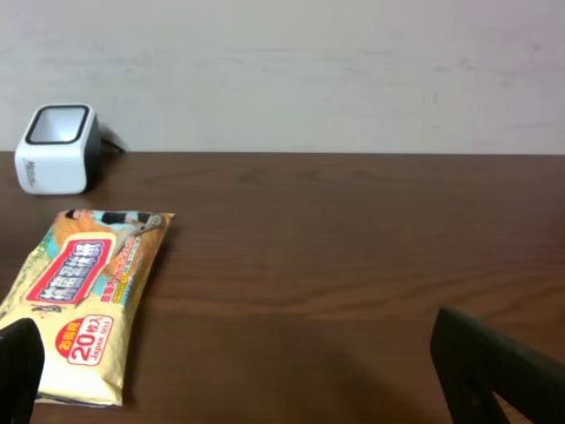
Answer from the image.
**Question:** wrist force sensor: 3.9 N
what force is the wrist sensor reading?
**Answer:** the wrist force sensor reads 3.9 N.

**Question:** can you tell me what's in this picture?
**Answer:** a dark brown wooden surface with a colourful plastic packet and a small white device on the left, a pale wall behind, and black gripper fingers at the bottom edges.

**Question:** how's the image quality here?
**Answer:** a bit soft, but clear enough

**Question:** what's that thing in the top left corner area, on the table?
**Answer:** it's a small white device with a dark-framed square window on it, maybe a barcode scanner.

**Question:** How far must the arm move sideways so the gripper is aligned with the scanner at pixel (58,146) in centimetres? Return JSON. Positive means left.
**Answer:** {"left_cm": 21.5}

